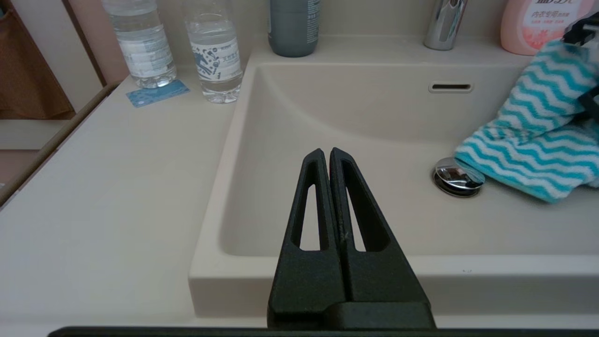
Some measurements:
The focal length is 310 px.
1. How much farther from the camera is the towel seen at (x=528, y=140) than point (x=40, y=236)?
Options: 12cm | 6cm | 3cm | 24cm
12cm
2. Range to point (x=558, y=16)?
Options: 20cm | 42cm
42cm
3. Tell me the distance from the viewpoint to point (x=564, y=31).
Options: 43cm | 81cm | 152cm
43cm
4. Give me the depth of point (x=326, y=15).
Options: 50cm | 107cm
50cm
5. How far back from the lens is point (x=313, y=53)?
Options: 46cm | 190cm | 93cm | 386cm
46cm
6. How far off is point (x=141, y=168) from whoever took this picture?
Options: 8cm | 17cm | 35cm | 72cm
35cm
